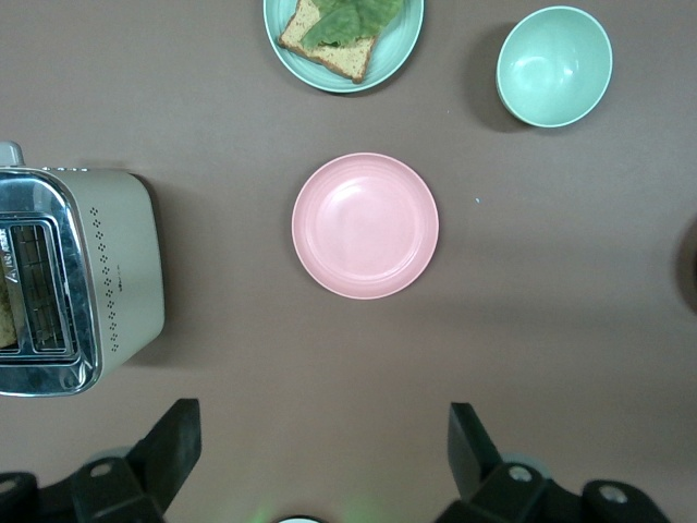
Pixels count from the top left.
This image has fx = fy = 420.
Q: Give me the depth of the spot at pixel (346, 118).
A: 0.564 m
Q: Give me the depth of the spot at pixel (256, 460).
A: 0.669 m
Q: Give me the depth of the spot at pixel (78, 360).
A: 0.459 m
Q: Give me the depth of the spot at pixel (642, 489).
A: 0.654 m
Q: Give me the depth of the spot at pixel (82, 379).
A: 0.467 m
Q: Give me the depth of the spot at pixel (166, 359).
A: 0.639 m
